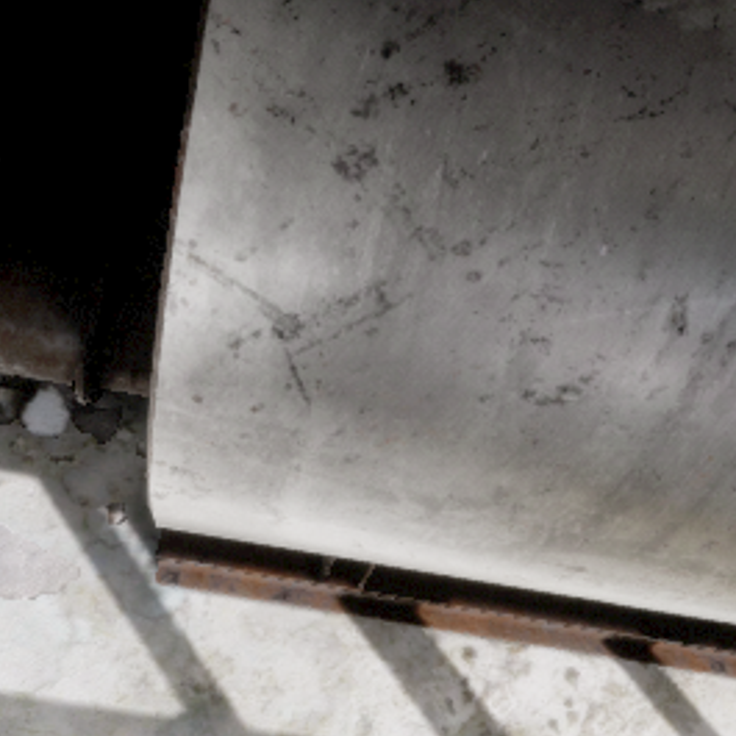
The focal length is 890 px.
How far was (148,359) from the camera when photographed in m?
4.00

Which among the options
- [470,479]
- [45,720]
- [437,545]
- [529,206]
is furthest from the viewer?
[45,720]

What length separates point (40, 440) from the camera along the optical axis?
4.85 meters

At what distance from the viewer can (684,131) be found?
2238 millimetres

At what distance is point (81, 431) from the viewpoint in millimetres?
4921

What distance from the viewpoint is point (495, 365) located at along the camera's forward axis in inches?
96.0

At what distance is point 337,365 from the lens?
96.1 inches

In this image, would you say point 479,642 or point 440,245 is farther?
point 479,642

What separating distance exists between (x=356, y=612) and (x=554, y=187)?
3.02 metres

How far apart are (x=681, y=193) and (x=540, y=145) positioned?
387 mm

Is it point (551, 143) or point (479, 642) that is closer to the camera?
point (551, 143)

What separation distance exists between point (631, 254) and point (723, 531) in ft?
3.54

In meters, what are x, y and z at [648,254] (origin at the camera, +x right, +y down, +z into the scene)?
(0.72, -0.29, 2.32)

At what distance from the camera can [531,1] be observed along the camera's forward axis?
7.11 ft

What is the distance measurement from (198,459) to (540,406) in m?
1.05

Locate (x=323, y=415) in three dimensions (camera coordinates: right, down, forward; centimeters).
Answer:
(-13, 14, 255)

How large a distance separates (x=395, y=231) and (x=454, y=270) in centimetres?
19

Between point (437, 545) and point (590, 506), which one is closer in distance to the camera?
point (590, 506)

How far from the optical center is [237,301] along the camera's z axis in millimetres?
2329

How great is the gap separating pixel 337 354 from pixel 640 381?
839mm

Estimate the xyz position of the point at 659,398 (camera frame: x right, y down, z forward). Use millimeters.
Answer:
(808, 84, 2503)

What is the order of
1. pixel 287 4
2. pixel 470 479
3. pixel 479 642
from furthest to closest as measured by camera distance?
1. pixel 479 642
2. pixel 470 479
3. pixel 287 4

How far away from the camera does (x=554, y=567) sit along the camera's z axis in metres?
3.18
